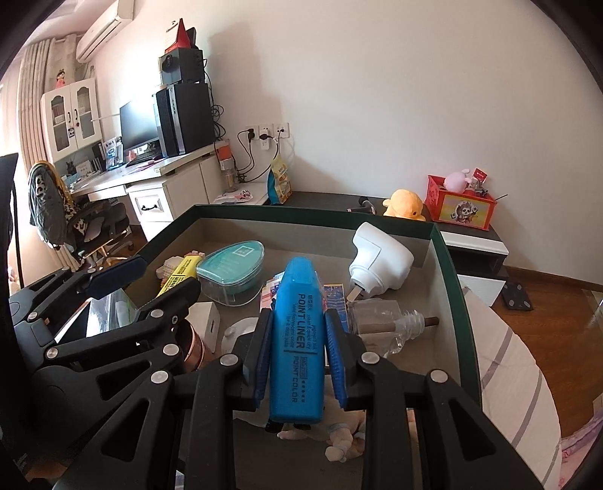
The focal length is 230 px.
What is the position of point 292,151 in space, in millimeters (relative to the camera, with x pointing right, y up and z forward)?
(-26, 557, 1123)

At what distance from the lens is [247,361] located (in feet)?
0.25

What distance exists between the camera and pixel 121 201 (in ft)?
5.13

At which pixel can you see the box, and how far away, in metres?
(302, 213), 0.234 metres

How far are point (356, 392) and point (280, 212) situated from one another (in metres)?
0.20

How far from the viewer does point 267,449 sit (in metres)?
0.10

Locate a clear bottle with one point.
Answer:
(381,320)

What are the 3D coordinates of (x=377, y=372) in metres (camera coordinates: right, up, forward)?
(0.027, -0.038, 0.067)

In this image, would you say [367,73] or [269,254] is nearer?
[269,254]

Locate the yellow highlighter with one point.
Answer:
(181,273)

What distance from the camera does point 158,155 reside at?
1.00 meters

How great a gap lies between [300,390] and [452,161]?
4.093 feet

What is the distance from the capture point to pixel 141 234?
6.009 ft

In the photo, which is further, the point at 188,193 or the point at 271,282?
the point at 188,193

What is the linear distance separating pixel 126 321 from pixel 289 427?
13.4cm

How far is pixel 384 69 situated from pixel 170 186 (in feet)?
3.61

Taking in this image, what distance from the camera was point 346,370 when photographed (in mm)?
70

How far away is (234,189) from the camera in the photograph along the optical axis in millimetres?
1191

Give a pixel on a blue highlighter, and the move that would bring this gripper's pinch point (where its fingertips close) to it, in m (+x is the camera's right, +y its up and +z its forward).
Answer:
(300, 339), offset (0.000, 0.000, -0.031)

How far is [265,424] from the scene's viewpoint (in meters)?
0.10

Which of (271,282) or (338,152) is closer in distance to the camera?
(271,282)

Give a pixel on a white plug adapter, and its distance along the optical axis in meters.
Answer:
(381, 260), 0.178 meters
